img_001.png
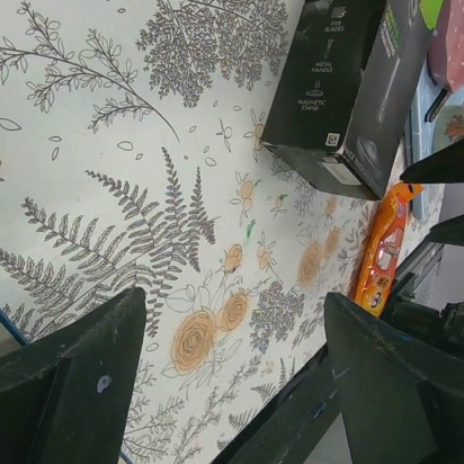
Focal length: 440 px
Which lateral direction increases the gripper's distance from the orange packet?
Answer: Left
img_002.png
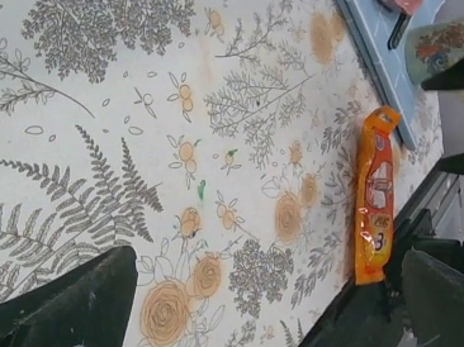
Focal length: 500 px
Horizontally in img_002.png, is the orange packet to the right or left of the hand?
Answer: Right
